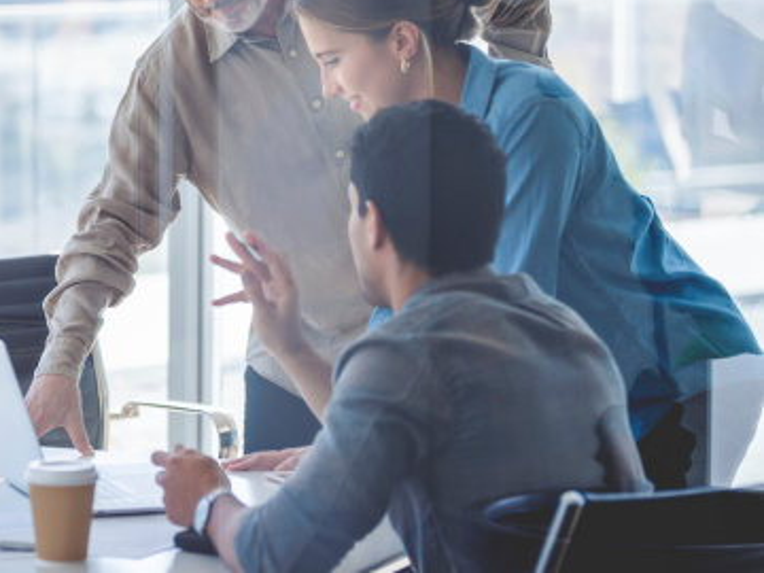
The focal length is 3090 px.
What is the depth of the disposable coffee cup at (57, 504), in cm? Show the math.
Endpoints: (61, 460), (61, 562)
True size ≈ 12.8 cm
Size in the image = 562 − 460 = 102 px
Distance from the camera = focal length × true size ÷ size in the image = 3090 × 12.8 ÷ 102 = 387.8 cm
